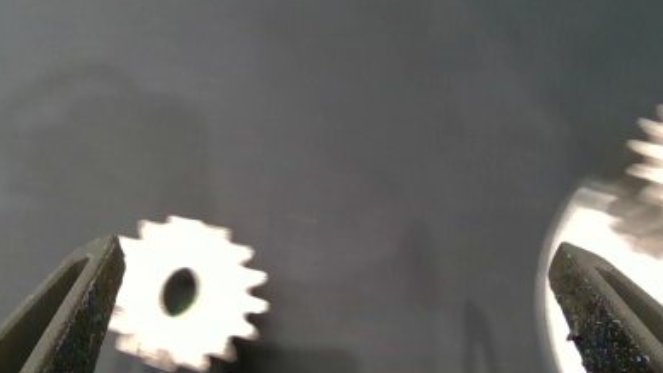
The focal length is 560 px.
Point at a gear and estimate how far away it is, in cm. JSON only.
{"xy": [176, 334], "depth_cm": 15.3}
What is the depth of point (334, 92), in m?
0.194
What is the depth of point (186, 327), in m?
0.154
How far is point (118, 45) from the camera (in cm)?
19.0
